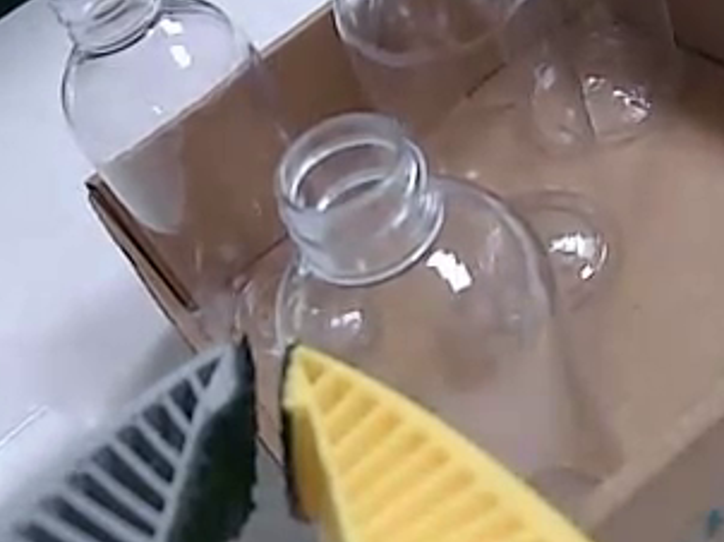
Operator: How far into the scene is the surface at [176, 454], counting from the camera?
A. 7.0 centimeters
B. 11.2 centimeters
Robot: B
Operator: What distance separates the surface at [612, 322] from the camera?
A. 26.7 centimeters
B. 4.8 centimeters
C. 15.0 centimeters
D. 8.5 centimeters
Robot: A
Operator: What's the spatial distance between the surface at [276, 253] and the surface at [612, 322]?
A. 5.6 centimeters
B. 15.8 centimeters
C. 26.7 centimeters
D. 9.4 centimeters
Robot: D
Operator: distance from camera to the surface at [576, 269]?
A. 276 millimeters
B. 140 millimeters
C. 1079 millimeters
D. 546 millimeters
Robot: A
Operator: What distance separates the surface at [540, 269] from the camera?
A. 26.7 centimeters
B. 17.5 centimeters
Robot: B
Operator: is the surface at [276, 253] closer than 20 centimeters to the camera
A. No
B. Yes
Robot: A
